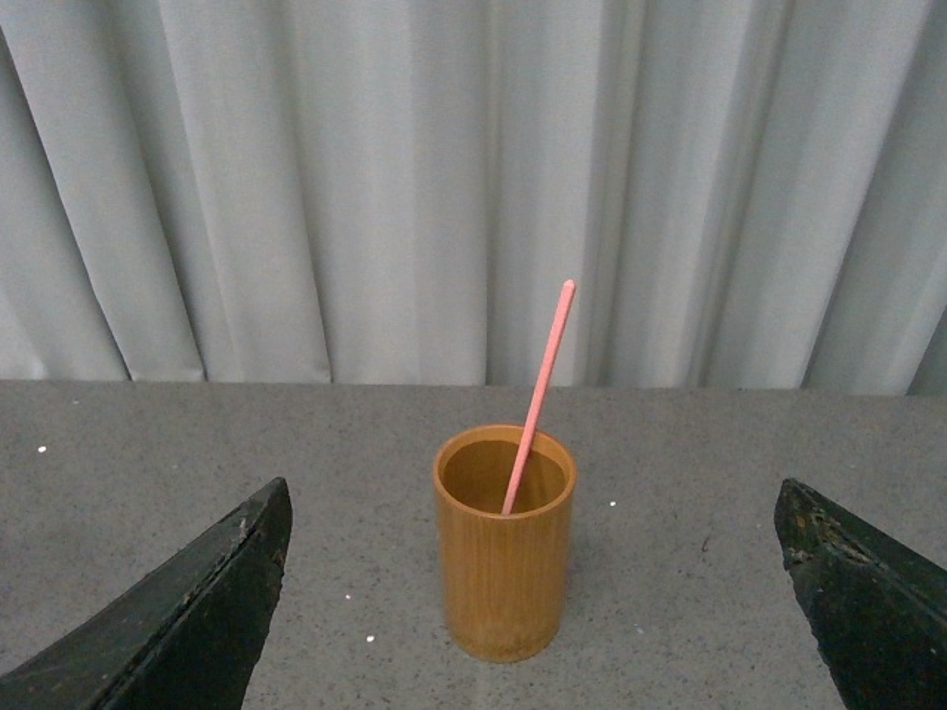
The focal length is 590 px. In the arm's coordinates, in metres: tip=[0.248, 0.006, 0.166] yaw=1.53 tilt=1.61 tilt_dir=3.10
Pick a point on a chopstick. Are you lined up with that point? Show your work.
Chopstick: at (539, 389)
Going straight down, the gripper lands: below the picture
Error right in the picture: about 0.028 m
Error up in the picture: about 0.232 m
Picture right, in the arm's axes = (cos(yaw), sin(yaw)) = (cos(1.53), sin(1.53)) = (0.041, 0.999)
Picture up, in the arm's axes = (-sin(yaw), cos(yaw)) = (-0.999, 0.041)
Move = error right * picture right + error up * picture up = 0.028 * (0.041, 0.999) + 0.232 * (-0.999, 0.041) = (-0.231, 0.037) m
Goal = tip + move = (0.248, 0.006) + (-0.231, 0.037) = (0.017, 0.043) m
Length of the move = sqrt((-0.231)^2 + 0.037^2) = 0.234 m
Lined up (within 0.02 m)? 0.234 >= 0.02, so no
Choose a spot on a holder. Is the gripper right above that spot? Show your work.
Holder: at (506, 562)
Going straight down, the gripper lands: below the picture
Error right in the picture: about 0.005 m
Error up in the picture: about 0.156 m
Picture right, in the arm's axes = (cos(yaw), sin(yaw)) = (cos(1.53), sin(1.53)) = (0.041, 0.999)
Picture up, in the arm's axes = (-sin(yaw), cos(yaw)) = (-0.999, 0.041)
Move = error right * picture right + error up * picture up = 0.005 * (0.041, 0.999) + 0.156 * (-0.999, 0.041) = (-0.156, 0.011) m
Goal = tip + move = (0.248, 0.006) + (-0.156, 0.011) = (0.092, 0.017) m
Length of the move = sqrt((-0.156)^2 + 0.011^2) = 0.156 m
Lined up (within 0.02 m)? 0.156 >= 0.02, so no
